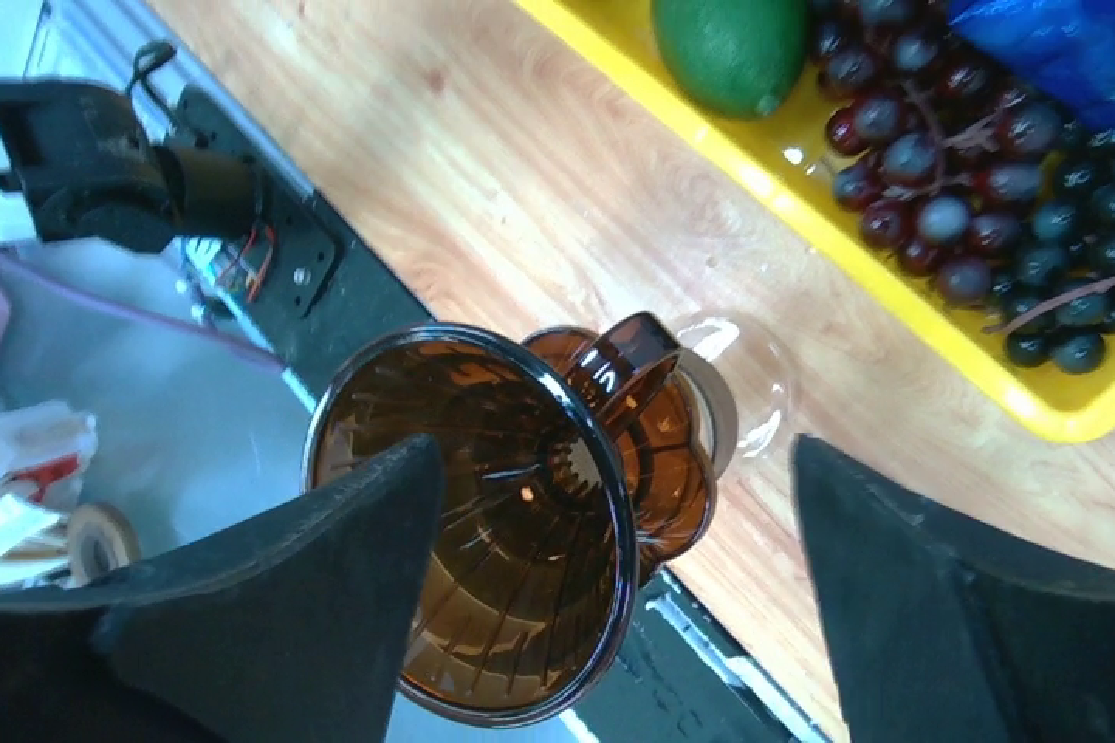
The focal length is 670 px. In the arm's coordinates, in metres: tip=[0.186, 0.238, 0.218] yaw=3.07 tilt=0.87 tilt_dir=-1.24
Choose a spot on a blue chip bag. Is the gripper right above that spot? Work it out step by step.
Blue chip bag: at (1098, 50)
Spot straight below the gripper: (594, 448)
Error right in the image ≈ 0.113 m
Error up in the image ≈ 0.113 m
Image right, in the arm's axes = (cos(yaw), sin(yaw)) = (cos(3.07), sin(3.07)) = (-0.997, 0.072)
Image up, in the arm's axes = (-sin(yaw), cos(yaw)) = (-0.072, -0.997)
Move = error right · image right + error up · image up = 0.113 · (-0.997, 0.072) + 0.113 · (-0.072, -0.997) = (-0.121, -0.105) m
Goal = tip + move = (0.186, 0.238) + (-0.121, -0.105) = (0.065, 0.133) m
Distance to move = √((-0.121)² + (-0.105)²) = 0.160 m
Lined up (within 0.02 m)? 0.160 ≥ 0.02, so no
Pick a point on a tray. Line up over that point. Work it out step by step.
Tray: at (1072, 409)
Spot straight below the gripper: (594, 448)
Error right in the image ≈ 0.114 m
Error up in the image ≈ -0.006 m, ignoring height (the point only appears above the landing spot because of the viewpoint)
Image right, in the arm's axes = (cos(yaw), sin(yaw)) = (cos(3.07), sin(3.07)) = (-0.997, 0.072)
Image up, in the arm's axes = (-sin(yaw), cos(yaw)) = (-0.072, -0.997)
Move = error right · image right + error up · image up = 0.114 · (-0.997, 0.072) + (-0.006) · (-0.072, -0.997) = (-0.113, 0.014) m
Goal = tip + move = (0.186, 0.238) + (-0.113, 0.014) = (0.073, 0.252) m
Distance to move = √((-0.113)² + 0.014²) = 0.114 m
Lined up already (within 0.02 m)? 0.114 ≥ 0.02, so no
